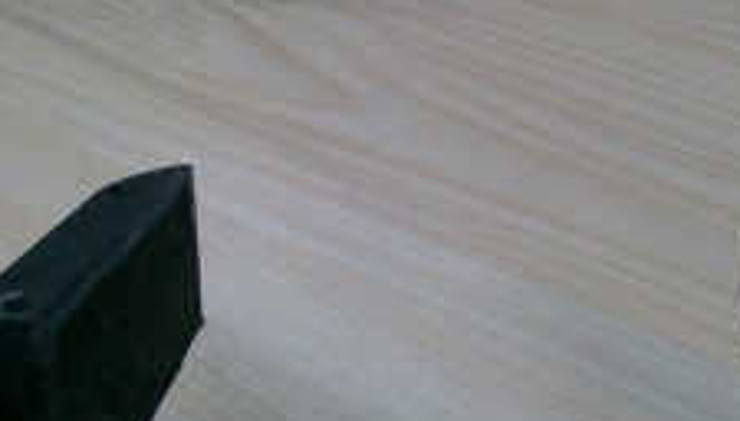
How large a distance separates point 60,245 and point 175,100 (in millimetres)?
135

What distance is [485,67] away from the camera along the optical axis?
0.213 meters

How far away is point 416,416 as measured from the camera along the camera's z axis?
0.135m

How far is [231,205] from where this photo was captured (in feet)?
0.564

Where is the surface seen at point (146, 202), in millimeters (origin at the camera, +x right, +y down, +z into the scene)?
(-24, -1, 77)

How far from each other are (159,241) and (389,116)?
0.126 meters

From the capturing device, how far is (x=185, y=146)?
0.610ft

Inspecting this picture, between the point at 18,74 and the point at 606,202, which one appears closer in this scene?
the point at 606,202

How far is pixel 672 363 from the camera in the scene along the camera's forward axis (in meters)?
0.143

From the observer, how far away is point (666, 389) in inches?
5.48

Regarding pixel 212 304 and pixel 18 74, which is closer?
pixel 212 304

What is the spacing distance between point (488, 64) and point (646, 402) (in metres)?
0.113

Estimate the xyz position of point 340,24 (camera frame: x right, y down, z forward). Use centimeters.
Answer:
(-0.9, -6.0, 22.8)

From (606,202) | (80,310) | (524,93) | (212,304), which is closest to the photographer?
(80,310)

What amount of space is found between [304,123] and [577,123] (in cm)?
7.5

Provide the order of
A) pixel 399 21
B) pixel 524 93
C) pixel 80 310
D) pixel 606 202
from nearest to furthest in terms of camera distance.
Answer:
pixel 80 310 < pixel 606 202 < pixel 524 93 < pixel 399 21

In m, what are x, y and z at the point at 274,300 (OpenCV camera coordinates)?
(-0.020, 0.019, 0.153)

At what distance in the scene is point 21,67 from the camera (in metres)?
0.209

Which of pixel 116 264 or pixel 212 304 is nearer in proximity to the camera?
pixel 116 264

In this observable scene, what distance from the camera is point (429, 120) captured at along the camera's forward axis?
0.196 meters

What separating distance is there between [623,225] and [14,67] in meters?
0.174

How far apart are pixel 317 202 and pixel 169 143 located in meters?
0.045

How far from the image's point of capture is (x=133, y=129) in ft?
0.624
